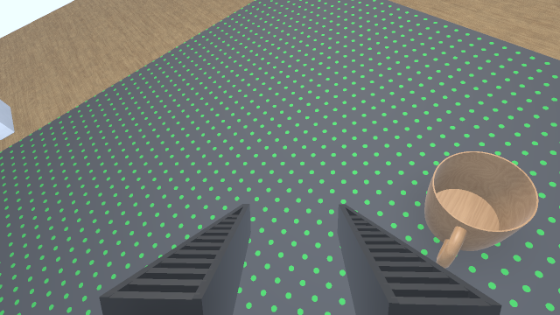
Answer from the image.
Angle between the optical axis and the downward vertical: 37 deg
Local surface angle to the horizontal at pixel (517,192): 88 deg
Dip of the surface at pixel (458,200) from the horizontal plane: 0 deg
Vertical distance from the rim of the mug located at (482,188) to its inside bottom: 6.4cm
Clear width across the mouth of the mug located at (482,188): 7.6cm
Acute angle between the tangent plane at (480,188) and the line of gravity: 8 deg
